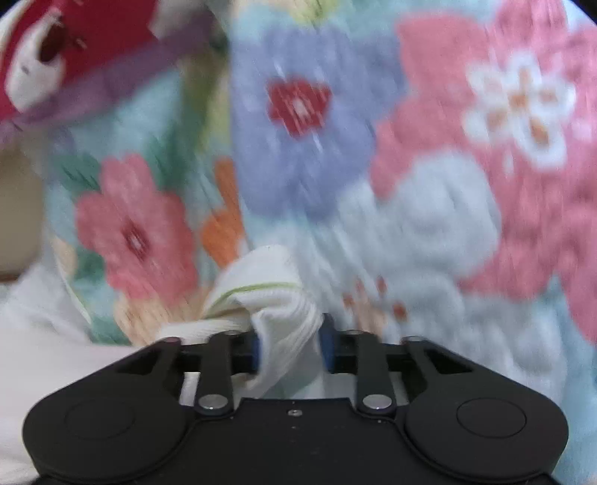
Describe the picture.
A black gripper holds a bunched piece of white fabric in front of a colorful flower-patterned quilted cloth.
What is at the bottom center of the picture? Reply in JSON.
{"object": "black robot gripper"}
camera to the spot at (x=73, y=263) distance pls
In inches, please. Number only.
9.8
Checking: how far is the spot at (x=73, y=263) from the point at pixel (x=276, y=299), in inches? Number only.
11.0
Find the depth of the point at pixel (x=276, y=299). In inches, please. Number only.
4.8
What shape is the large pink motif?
A flower
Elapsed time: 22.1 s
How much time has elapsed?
22.1 s
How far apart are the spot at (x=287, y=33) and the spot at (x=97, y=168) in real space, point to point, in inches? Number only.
8.6
